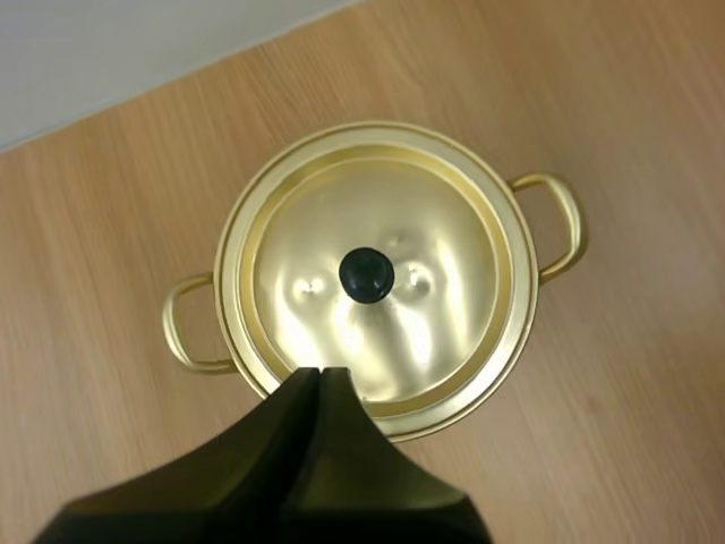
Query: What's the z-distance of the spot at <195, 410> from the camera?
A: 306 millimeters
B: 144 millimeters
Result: A
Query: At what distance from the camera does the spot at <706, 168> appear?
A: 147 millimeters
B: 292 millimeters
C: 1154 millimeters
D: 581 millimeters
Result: B
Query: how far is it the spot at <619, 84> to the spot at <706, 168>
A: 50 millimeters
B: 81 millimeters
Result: B
